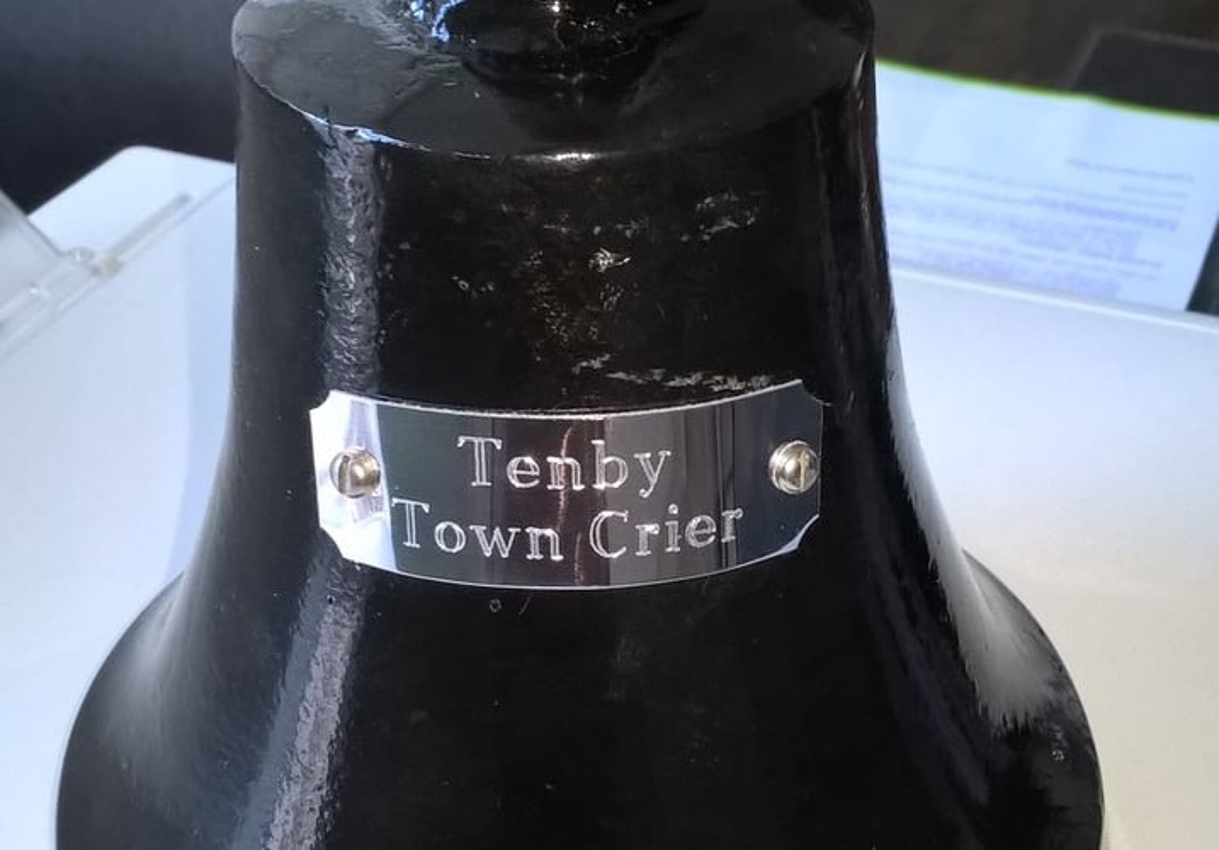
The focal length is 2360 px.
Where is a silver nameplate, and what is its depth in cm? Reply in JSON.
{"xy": [570, 488], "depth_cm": 32.7}
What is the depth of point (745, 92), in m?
0.32
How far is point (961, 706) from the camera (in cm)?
38.1
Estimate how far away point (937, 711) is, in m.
0.37
